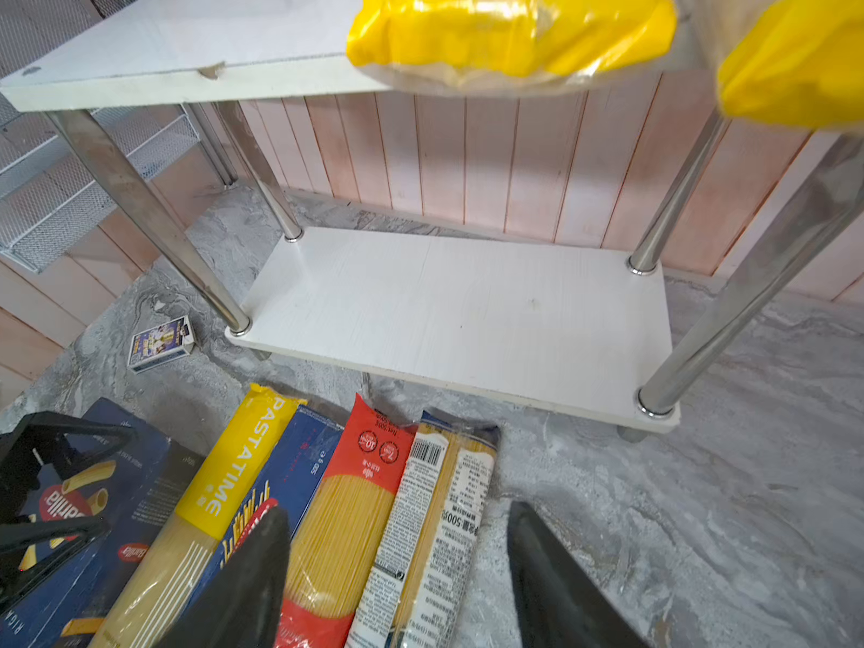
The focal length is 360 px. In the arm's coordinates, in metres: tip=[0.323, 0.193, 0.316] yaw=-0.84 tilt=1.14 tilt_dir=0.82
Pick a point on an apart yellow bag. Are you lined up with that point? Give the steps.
Apart yellow bag: at (426, 46)
Where the gripper would land if lowered straight down: (449, 589)
Error right in the picture: about 0.025 m, ignoring height (the point only appears left of the landing spot because of the viewpoint)
Error up in the picture: about 0.107 m
Picture right, in the arm's axes = (cos(yaw), sin(yaw)) = (cos(-0.84), sin(-0.84)) = (0.667, -0.745)
Picture up, in the arm's axes = (-sin(yaw), cos(yaw)) = (0.745, 0.667)
Move = error right * picture right + error up * picture up = 0.025 * (0.667, -0.745) + 0.107 * (0.745, 0.667) = (0.096, 0.053) m
New position = tip + move = (0.323, 0.193) + (0.096, 0.053) = (0.419, 0.246) m
Distance to move = sqrt(0.096^2 + 0.053^2) = 0.110 m
Lined up (within 0.02 m)? 0.110 >= 0.02, so no
